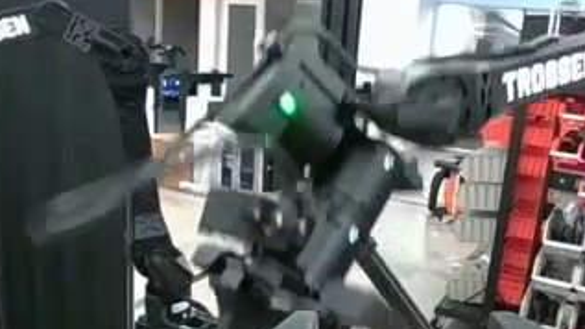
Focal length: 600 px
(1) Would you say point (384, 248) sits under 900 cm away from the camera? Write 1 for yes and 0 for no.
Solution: 1
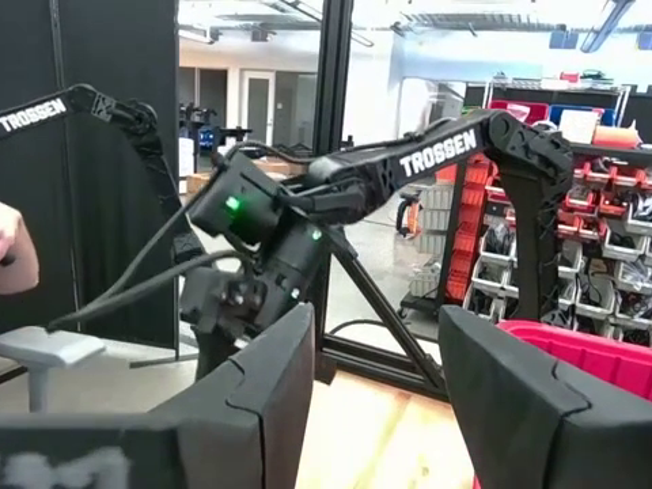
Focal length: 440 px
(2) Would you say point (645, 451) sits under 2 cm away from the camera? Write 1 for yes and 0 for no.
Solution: 0
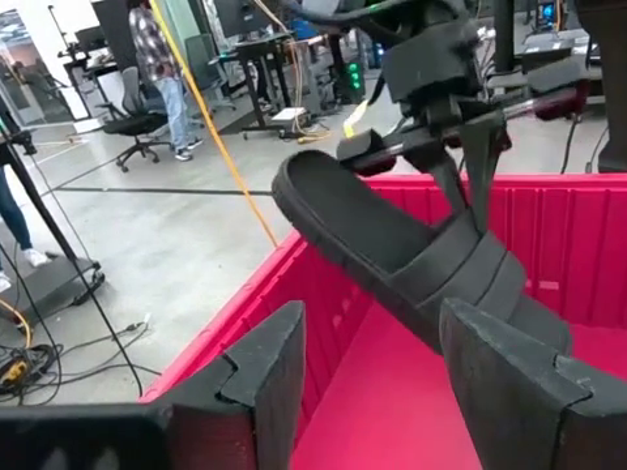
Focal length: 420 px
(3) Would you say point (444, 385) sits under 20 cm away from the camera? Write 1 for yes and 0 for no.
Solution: 0
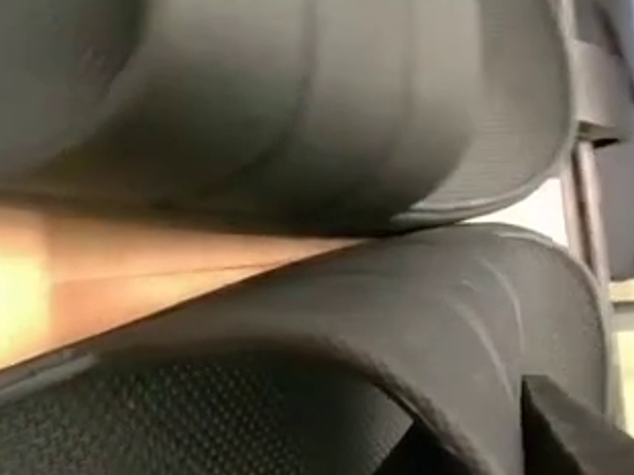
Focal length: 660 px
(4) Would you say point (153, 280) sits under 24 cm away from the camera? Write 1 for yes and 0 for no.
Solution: 1
